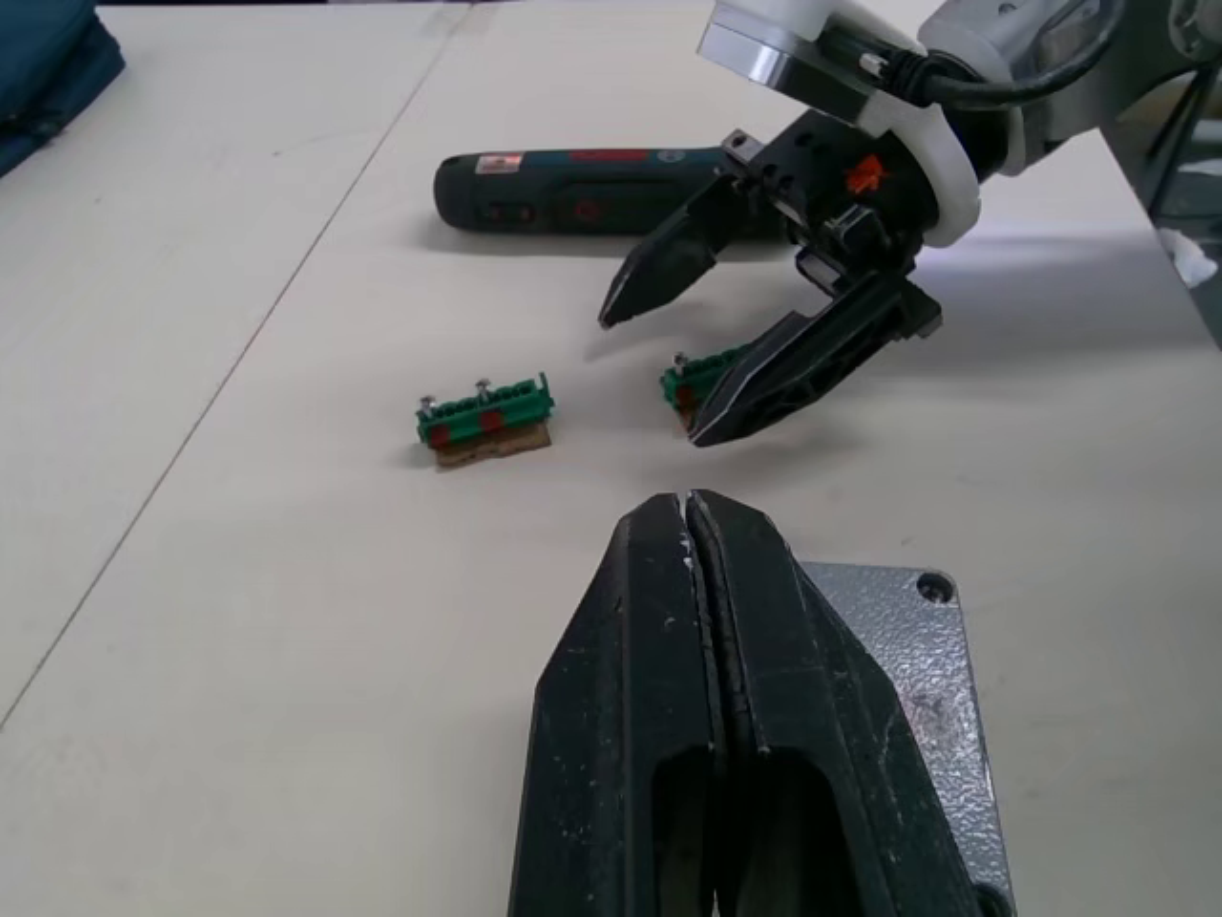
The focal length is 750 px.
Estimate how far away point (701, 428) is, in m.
0.23
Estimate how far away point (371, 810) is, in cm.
18.2
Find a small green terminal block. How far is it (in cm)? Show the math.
Position in the image: (503, 421)
Opposite edges: (418, 434), (553, 405)
Size in the image = sqrt((553 - 418)^2 + (434 - 405)^2) = 138 px
Physical size: about 4.7 cm
Distance from the camera = focal length * physical size / size in the image = 750 * 4.7 / 138 = 25.5 cm
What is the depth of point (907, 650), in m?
0.15
